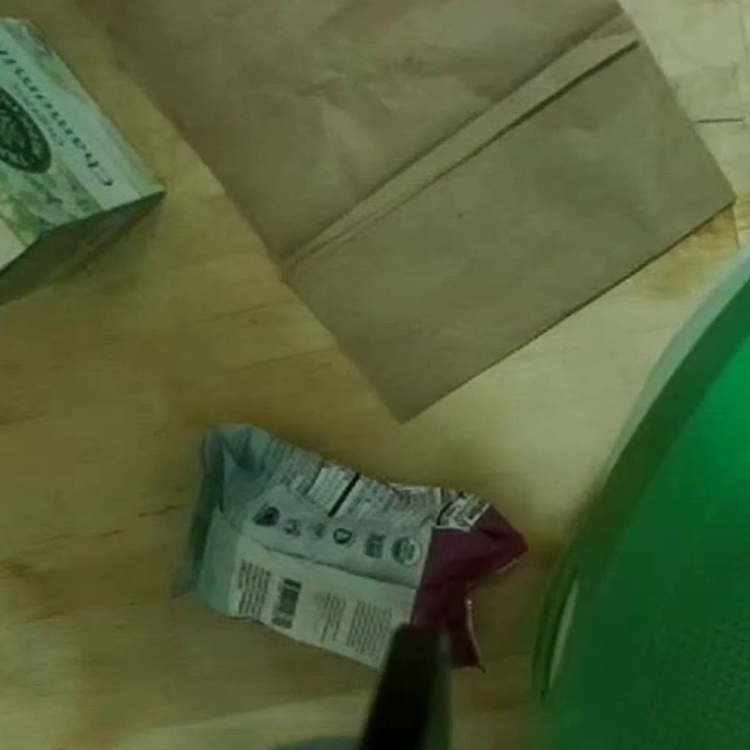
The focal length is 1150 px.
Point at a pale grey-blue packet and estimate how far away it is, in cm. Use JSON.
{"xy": [332, 547], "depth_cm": 46.9}
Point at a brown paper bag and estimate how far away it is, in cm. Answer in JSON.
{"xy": [466, 176], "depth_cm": 45.5}
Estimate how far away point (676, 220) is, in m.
0.457
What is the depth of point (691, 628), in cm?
28.0
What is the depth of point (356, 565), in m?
0.469
